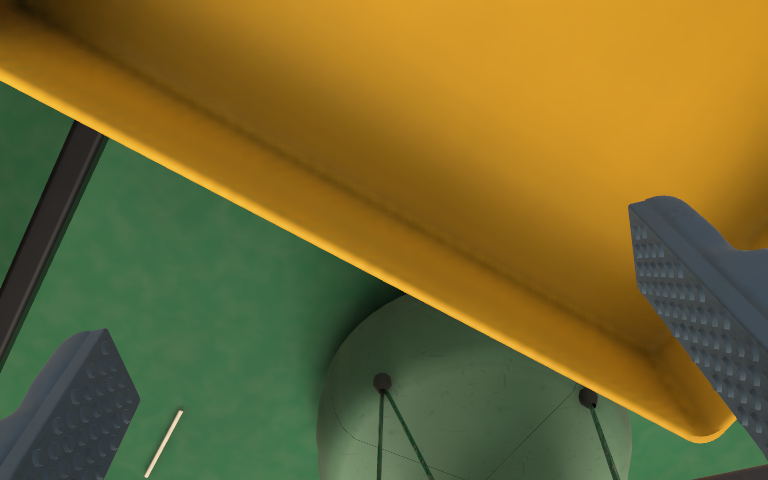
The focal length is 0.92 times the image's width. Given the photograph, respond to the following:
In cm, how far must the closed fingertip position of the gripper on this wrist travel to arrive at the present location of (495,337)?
13.4

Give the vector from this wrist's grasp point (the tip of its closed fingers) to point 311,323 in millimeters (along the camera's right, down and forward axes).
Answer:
(-126, 133, 1109)

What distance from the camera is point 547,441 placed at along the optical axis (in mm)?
1107

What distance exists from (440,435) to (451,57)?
0.887 metres

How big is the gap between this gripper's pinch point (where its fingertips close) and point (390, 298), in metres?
1.097

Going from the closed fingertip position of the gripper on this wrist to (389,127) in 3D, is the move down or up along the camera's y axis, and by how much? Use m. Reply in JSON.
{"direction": "up", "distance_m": 0.063}

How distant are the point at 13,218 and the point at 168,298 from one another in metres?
0.278

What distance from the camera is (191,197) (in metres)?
1.158

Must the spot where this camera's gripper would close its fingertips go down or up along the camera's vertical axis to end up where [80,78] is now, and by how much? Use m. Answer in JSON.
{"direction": "up", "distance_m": 0.072}

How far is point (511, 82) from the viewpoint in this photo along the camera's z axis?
30.1 centimetres

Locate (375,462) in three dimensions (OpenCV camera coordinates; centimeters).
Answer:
(-1.3, 34.8, 111.5)

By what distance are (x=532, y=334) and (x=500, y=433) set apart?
0.857 metres

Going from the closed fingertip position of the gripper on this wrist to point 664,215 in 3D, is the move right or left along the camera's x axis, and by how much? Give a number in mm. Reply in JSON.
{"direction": "right", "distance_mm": 55}

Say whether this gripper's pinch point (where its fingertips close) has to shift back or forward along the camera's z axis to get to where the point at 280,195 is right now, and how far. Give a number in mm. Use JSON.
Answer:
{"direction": "forward", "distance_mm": 115}

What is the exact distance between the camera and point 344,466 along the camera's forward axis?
3.663 ft

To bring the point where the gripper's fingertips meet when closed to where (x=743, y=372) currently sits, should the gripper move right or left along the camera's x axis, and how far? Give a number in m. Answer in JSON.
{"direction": "right", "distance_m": 0.055}

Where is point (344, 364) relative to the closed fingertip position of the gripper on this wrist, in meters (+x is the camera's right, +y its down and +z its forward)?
(-0.062, 0.190, 1.016)

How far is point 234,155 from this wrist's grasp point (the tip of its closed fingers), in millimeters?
143

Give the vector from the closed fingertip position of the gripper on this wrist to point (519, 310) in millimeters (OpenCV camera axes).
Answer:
(61, 16, 154)

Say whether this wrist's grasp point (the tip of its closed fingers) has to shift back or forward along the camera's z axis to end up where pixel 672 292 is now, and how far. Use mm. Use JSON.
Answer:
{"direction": "back", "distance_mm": 26}
